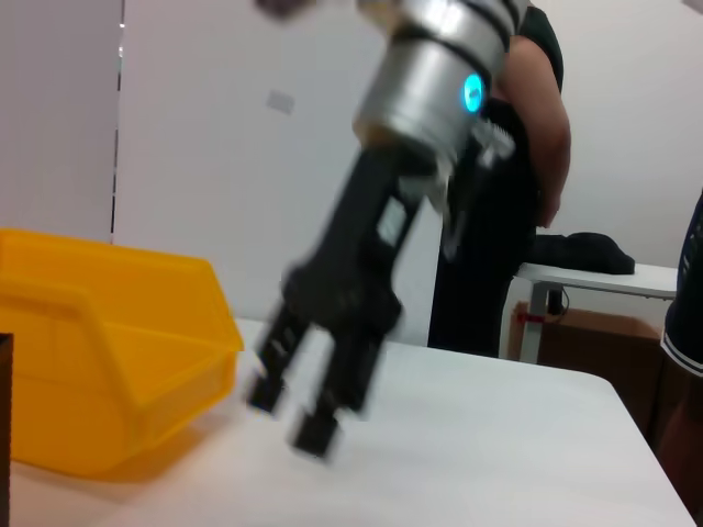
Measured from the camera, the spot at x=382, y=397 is 23.7 inches away.
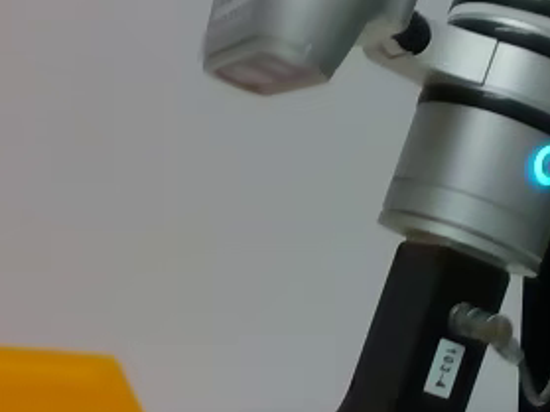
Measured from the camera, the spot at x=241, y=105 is 32.0 inches away.
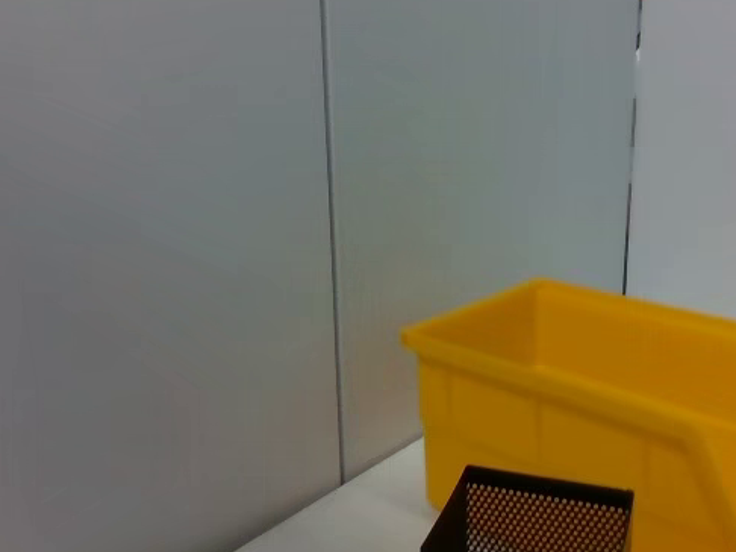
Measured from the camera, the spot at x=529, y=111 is 29.6 inches away.
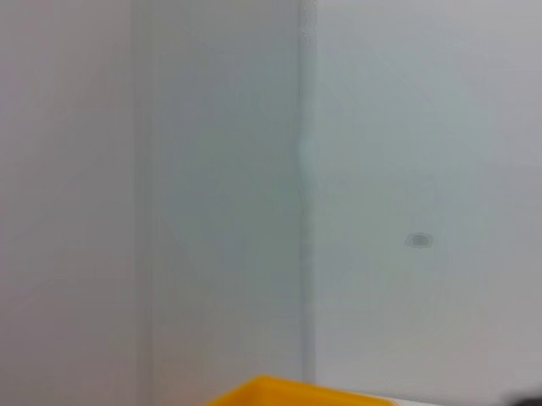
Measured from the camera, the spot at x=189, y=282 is 25.5 inches away.
